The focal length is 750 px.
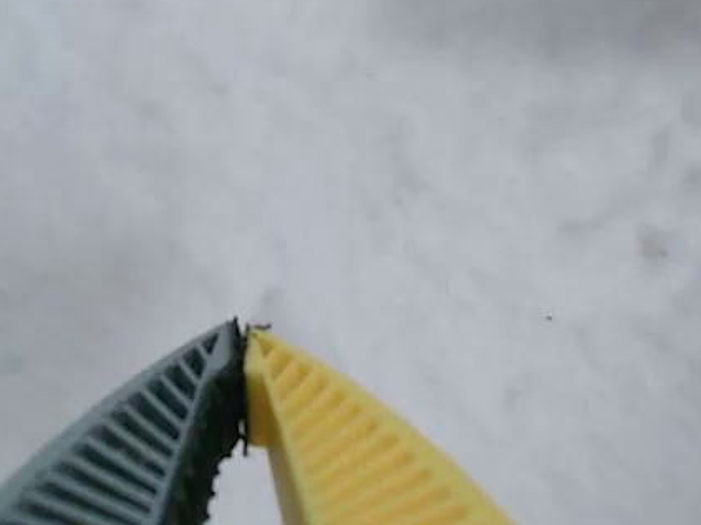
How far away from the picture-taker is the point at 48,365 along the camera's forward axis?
0.606ft

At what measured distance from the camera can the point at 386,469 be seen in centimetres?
9.9

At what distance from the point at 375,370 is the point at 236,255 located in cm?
4.4

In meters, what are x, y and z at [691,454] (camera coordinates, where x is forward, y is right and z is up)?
(0.179, 0.076, -0.043)

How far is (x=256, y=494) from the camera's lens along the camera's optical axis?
18.1 centimetres

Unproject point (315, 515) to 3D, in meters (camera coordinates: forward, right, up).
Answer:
(0.093, -0.004, -0.031)

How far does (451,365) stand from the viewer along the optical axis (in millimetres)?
182

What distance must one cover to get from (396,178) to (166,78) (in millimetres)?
66

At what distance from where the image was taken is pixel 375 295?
184mm

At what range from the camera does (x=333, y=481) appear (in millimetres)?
98

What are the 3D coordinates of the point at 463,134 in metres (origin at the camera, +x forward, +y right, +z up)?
(0.186, 0.028, 0.032)

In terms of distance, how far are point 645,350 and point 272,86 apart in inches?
4.30

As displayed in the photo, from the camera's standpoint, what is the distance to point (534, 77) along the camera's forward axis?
0.187 m

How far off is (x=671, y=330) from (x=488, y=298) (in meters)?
0.041

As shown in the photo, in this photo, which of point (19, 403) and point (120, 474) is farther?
point (19, 403)

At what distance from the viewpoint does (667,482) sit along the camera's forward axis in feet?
0.585

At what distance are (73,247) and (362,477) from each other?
0.118 metres

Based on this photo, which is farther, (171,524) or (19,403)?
(19,403)

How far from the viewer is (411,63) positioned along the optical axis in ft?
0.618

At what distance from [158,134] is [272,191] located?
0.111 feet
